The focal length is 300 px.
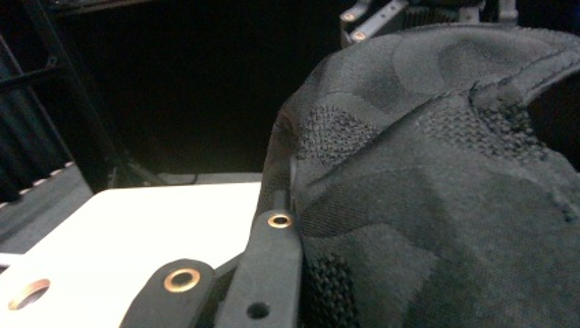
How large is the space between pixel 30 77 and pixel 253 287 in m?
1.374

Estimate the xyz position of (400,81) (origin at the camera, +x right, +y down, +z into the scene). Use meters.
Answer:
(0.030, -0.023, 0.081)

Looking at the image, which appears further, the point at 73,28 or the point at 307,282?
the point at 73,28

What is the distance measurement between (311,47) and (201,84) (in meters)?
0.432

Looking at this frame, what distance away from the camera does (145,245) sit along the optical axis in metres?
0.452

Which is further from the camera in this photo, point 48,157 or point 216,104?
point 48,157

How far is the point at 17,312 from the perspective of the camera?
37.5 centimetres

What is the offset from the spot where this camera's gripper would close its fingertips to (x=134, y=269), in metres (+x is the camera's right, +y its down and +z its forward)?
(-0.225, 0.139, 0.296)

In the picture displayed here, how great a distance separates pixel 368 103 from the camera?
81mm

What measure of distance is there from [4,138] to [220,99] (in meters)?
1.711

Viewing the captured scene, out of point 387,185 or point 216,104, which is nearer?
point 387,185

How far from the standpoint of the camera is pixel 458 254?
2.12 inches

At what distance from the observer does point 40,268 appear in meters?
0.441

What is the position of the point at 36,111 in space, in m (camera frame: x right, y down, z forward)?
(-1.745, -0.366, 2.023)

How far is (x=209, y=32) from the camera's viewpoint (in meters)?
0.992

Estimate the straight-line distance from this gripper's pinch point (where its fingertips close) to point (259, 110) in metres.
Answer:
1.014

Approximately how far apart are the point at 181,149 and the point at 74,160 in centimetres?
47.7

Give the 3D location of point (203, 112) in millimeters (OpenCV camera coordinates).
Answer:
(-342, -203, 1164)

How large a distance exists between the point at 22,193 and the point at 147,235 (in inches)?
85.60

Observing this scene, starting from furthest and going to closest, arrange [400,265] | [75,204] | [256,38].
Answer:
1. [75,204]
2. [256,38]
3. [400,265]

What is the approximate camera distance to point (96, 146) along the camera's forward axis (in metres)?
1.334

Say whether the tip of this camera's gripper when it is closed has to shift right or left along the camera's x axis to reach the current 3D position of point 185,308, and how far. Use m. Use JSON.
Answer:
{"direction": "left", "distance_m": 0.030}

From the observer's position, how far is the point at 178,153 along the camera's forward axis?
51.34 inches

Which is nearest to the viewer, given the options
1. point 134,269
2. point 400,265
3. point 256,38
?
point 400,265

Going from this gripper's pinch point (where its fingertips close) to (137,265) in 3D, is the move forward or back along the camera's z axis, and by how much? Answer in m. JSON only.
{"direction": "forward", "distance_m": 0.302}

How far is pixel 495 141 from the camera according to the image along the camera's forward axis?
0.062 metres

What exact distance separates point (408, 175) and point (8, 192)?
2598mm
